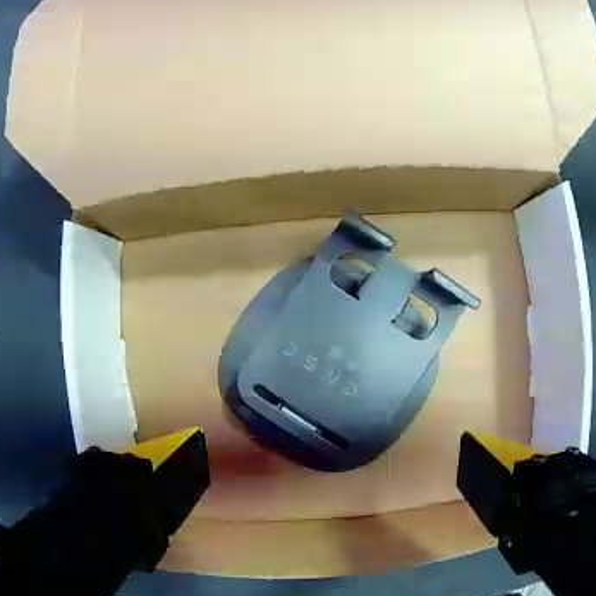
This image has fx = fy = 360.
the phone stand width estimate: 81 mm
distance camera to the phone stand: 129 mm
